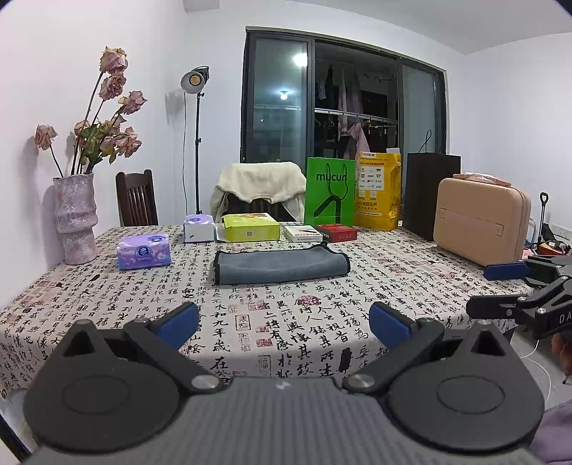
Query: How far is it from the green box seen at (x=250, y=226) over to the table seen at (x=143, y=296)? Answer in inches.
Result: Roughly 16.6 in.
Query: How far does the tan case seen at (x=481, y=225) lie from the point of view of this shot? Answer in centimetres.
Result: Roughly 58.9 cm.
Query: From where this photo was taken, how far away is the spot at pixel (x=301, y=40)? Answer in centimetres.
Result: Roughly 208.2 cm.
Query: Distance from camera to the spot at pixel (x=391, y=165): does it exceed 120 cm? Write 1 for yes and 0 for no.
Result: 0
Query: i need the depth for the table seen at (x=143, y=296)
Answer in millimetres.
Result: Roughly 452 mm.
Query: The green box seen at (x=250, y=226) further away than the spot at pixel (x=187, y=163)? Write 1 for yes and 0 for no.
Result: 0
